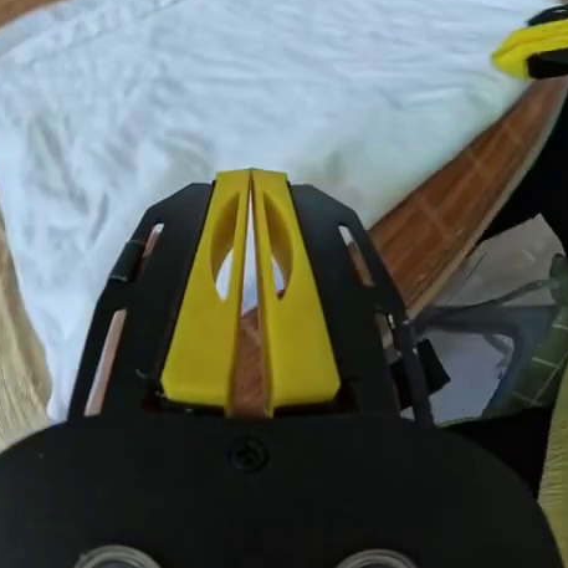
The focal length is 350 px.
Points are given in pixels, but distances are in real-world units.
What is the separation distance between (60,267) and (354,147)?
8.04 inches

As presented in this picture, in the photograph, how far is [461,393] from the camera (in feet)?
2.68

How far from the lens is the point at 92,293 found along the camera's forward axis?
0.19m

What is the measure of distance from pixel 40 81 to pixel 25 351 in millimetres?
235

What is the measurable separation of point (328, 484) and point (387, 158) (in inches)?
7.76

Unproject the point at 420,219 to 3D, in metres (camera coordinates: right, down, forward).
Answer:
(0.090, -0.039, 0.220)

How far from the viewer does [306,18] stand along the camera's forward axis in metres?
0.27

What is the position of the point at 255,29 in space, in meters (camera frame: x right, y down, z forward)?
(-0.023, -0.232, 0.264)

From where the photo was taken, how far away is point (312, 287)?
0.09 m

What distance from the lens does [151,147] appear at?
224 mm

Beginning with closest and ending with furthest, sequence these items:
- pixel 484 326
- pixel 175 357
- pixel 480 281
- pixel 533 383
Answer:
pixel 175 357 < pixel 533 383 < pixel 484 326 < pixel 480 281

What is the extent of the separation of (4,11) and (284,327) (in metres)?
0.52

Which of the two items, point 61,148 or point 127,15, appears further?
point 127,15

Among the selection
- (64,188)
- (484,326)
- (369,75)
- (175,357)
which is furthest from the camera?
(484,326)

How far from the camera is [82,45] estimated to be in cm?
24.2

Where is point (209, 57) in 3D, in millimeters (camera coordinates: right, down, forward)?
(-63, -191, 252)

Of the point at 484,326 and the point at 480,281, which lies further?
the point at 480,281

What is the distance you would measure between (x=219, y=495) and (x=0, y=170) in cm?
28.7

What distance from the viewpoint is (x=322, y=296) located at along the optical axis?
0.08 metres

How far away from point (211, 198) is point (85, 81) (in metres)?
0.24

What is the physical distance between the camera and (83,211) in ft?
0.66

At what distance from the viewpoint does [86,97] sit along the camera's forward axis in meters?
0.23

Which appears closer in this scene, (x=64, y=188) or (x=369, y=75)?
(x=64, y=188)
